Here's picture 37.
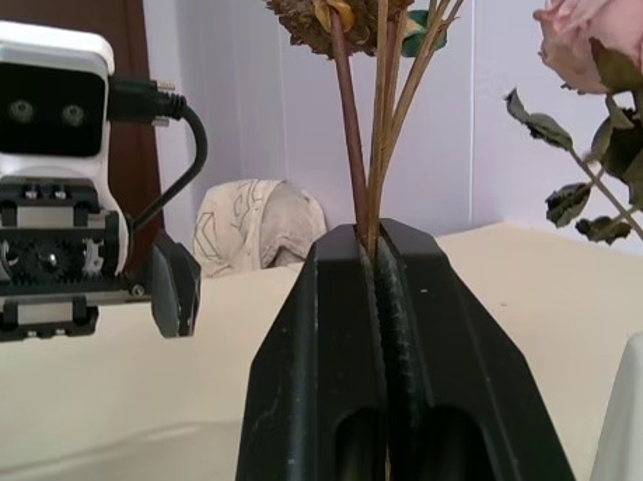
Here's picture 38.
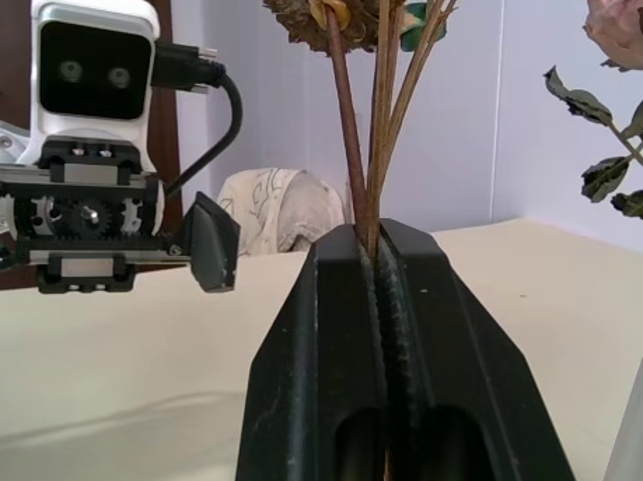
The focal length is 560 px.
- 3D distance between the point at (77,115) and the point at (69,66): 0.020 m
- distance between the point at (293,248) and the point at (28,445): 0.796 m
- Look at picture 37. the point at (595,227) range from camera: 0.178 m
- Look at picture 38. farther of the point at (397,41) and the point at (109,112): the point at (109,112)
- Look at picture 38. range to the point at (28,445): 0.354 m
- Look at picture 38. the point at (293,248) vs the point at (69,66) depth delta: 0.930 m
